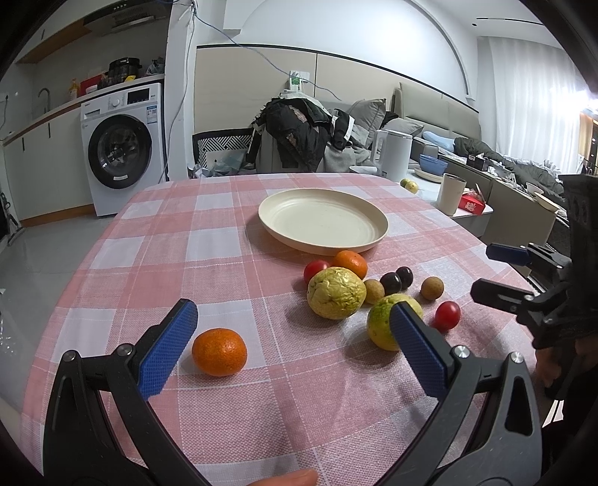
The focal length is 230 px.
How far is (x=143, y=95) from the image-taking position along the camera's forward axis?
3.553 feet

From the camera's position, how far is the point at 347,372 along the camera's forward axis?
0.606 feet

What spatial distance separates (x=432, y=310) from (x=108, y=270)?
47.0 cm

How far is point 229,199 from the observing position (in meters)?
0.52

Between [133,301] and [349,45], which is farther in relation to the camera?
[349,45]

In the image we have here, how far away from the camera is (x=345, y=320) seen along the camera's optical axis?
24.2 centimetres

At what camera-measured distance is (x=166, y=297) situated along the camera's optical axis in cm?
24.8

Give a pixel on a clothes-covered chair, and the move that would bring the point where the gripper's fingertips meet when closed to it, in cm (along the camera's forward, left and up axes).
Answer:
[299,138], offset (128.2, -4.4, 66.2)

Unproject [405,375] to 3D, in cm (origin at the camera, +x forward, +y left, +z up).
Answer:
(17.5, -11.1, -13.9)

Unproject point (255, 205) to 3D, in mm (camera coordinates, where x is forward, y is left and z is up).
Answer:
(494, 82, 65)

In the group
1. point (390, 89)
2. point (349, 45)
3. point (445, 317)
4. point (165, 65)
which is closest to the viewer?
point (445, 317)

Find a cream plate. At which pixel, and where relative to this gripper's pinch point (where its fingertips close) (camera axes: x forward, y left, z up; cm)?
[323, 221], offset (30.9, -6.0, 6.1)

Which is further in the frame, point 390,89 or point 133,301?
point 390,89

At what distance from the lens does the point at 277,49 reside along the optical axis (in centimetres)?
188.7

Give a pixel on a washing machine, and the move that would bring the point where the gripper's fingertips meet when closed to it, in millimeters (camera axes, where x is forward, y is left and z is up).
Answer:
[122, 150], offset (1168, 1293, 678)

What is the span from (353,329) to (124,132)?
179.2 centimetres

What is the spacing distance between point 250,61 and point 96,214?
2.08 m

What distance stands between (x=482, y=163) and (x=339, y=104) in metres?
1.86

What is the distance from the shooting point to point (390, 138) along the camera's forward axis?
1085mm

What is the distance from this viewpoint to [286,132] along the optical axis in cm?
140.3
